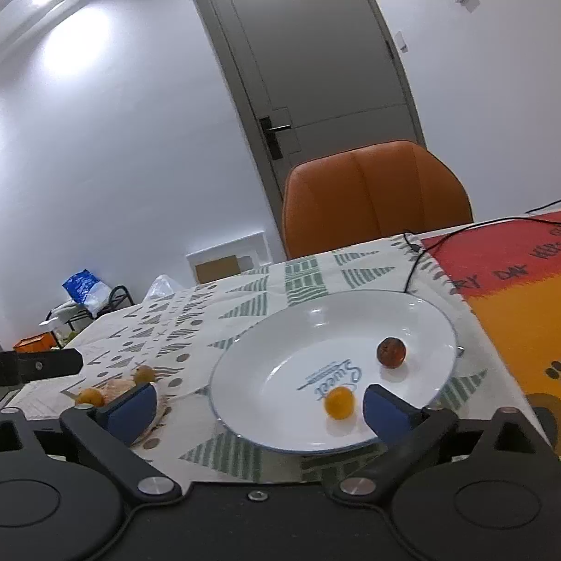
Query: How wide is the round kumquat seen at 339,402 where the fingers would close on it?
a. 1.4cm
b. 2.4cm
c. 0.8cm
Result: b
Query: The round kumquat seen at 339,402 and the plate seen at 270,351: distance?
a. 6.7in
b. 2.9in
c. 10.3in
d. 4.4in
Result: d
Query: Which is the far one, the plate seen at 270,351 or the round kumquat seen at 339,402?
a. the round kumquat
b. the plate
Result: b
